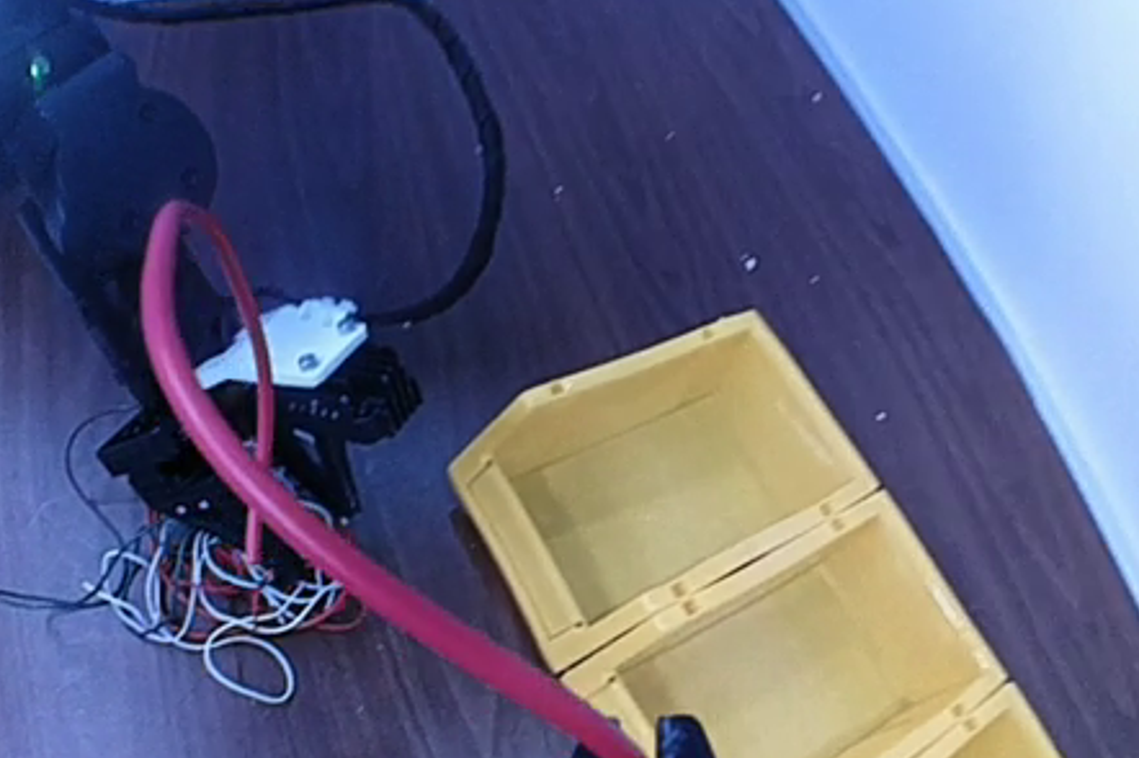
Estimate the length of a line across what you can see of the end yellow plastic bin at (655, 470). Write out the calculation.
Physical size ≈ 18.2 cm
Edge pixels: (496, 559), (805, 382)
Apparent size = sqrt((805 - 496)^2 + (559 - 382)^2) = 356 px
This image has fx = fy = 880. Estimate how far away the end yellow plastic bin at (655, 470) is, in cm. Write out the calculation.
Depth = focal length * physical size / apparent size = 880 * 18.2 / 356 = 45.0 cm
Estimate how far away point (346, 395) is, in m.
0.297
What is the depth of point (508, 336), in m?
0.525
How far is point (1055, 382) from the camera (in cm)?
60.1
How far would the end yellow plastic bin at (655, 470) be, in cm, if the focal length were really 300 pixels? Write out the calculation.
Depth = focal length * physical size / apparent size = 300 * 18.2 / 356 = 15.3 cm
